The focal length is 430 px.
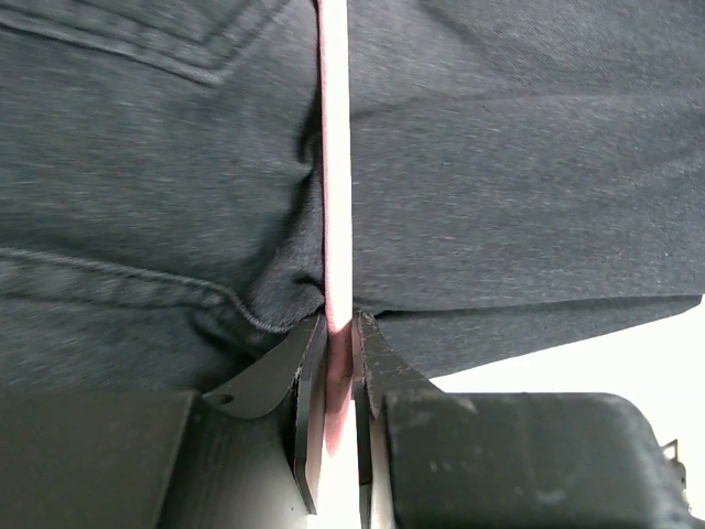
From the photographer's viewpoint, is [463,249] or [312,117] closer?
[312,117]

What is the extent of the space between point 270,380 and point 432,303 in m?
0.099

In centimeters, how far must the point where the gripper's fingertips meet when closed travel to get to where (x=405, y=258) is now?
3.6

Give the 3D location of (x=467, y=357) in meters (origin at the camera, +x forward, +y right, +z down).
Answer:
(0.191, 0.050, 0.038)

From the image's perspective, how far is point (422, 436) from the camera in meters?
0.032

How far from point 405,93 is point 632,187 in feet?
0.443

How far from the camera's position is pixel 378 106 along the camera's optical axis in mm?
160

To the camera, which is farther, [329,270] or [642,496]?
[329,270]

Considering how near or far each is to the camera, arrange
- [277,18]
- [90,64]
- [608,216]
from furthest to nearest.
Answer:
[608,216] > [277,18] > [90,64]

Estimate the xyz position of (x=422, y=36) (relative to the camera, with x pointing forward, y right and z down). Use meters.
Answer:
(0.167, 0.026, -0.091)

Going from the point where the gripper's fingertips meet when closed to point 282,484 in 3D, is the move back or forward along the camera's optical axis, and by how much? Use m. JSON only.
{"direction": "back", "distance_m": 0.088}

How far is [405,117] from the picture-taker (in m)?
0.165

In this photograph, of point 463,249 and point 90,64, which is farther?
point 463,249

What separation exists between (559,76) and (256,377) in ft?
0.627

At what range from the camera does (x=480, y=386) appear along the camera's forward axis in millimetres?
222

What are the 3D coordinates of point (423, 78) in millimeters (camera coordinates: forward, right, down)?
(168, 27, -75)

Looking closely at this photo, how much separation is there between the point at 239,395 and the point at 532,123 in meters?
0.175

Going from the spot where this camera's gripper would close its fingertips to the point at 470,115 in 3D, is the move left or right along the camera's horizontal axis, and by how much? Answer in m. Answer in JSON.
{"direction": "right", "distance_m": 0.053}

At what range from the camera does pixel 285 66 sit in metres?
0.133

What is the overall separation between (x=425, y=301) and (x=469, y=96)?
8.7 centimetres

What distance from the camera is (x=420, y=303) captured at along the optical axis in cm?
16.8

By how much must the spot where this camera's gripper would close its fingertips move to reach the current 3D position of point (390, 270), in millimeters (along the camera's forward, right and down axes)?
(11, 19, -16)

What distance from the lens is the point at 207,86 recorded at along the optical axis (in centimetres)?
12.2

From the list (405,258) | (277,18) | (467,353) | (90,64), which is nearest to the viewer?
(90,64)

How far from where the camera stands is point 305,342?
0.109 meters

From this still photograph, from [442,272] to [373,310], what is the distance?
1.35 inches

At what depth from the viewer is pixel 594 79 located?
0.202 metres
